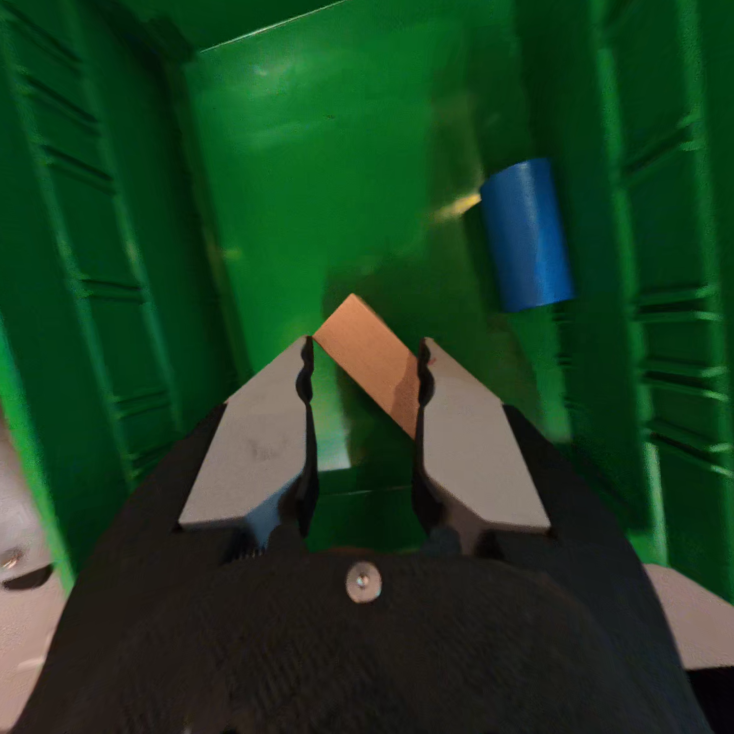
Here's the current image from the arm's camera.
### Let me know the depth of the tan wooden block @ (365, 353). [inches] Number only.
5.4

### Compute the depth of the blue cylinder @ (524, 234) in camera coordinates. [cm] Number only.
13.4

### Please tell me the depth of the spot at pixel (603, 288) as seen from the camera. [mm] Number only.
124

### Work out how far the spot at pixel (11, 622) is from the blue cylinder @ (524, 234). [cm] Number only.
42.8

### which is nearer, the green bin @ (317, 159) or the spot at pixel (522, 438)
spot at pixel (522, 438)

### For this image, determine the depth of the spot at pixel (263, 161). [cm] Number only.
17.1

